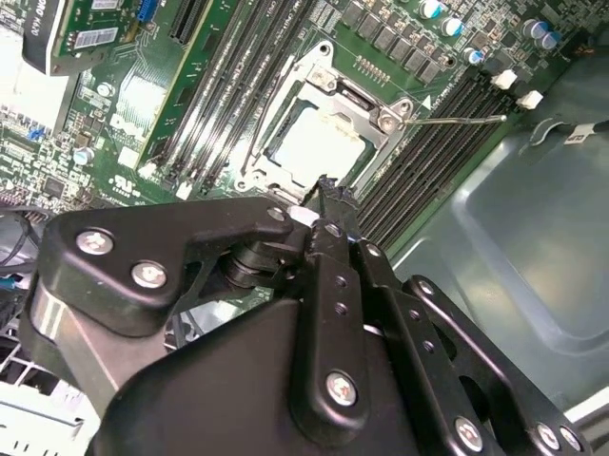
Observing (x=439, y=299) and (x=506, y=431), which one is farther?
(x=439, y=299)

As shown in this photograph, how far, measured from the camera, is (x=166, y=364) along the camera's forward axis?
0.060m

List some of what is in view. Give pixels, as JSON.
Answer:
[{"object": "thin wire lever", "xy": [457, 121]}]

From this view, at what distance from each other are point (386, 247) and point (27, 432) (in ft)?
0.876

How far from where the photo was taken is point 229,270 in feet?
0.352

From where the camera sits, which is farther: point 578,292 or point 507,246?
point 507,246

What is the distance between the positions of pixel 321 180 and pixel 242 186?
0.089 meters

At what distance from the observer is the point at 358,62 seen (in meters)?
0.203

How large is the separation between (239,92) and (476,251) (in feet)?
0.517

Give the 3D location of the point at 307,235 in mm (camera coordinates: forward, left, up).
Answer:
(124, -2, -3)

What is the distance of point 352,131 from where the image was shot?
0.216 m

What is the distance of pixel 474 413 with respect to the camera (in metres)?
0.071

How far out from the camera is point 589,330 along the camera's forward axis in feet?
0.455

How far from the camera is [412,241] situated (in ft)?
0.853

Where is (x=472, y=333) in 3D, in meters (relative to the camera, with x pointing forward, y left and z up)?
(0.105, -0.048, -0.030)

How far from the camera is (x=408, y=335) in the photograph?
8.4cm

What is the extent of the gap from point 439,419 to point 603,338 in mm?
107

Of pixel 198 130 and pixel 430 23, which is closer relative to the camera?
pixel 430 23
